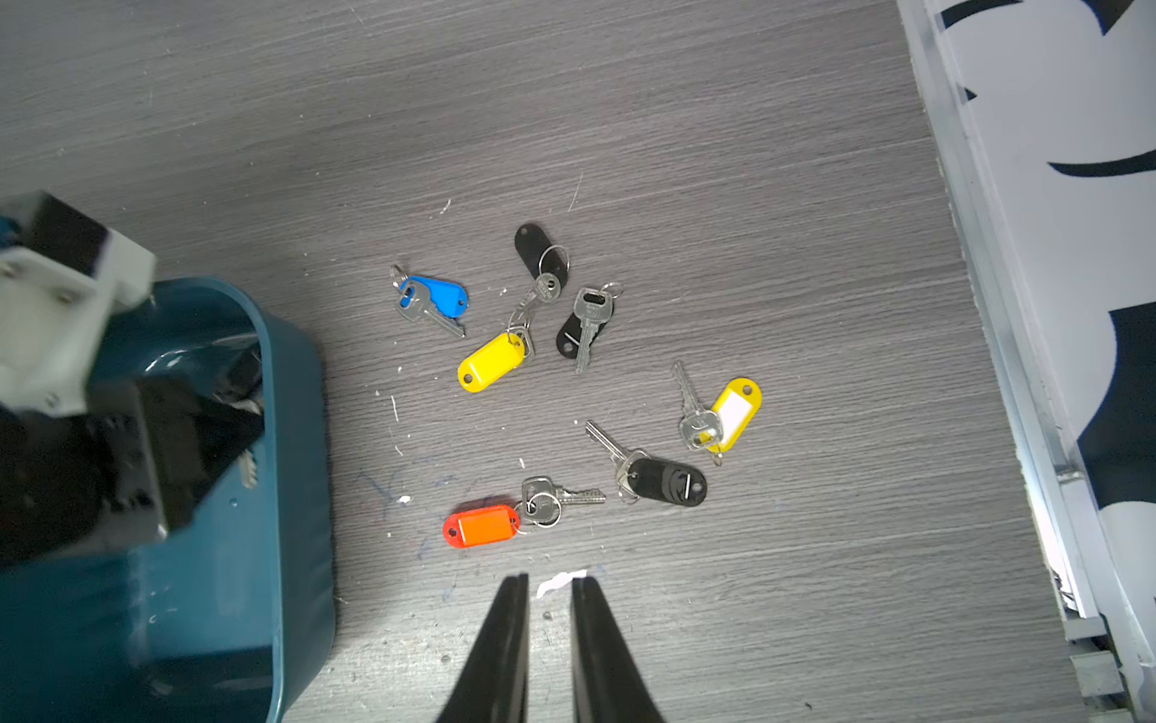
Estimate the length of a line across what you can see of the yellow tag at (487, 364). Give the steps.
Physical size ≈ 5.0 cm
Endpoints: (461, 383), (522, 340)
Size in pixels = sqrt((522 - 461)^2 + (383 - 340)^2) = 75 px
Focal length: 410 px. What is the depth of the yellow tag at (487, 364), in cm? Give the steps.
Distance = focal length * physical size / size in pixels = 410 * 5.0 / 75 = 27.3 cm
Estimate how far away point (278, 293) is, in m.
0.30
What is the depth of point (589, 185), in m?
0.28
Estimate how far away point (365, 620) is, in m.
0.26
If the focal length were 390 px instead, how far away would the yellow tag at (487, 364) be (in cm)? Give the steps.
Distance = focal length * physical size / size in pixels = 390 * 5.0 / 75 = 26.0 cm
